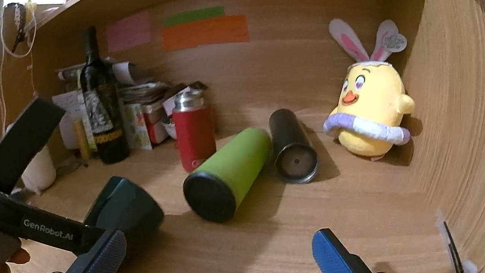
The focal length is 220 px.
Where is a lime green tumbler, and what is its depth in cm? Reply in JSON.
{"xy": [214, 190], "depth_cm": 23.4}
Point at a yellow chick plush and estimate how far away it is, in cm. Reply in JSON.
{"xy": [375, 101], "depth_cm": 27.9}
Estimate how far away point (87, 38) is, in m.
0.33
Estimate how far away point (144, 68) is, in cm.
52.4
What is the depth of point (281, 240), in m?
0.22
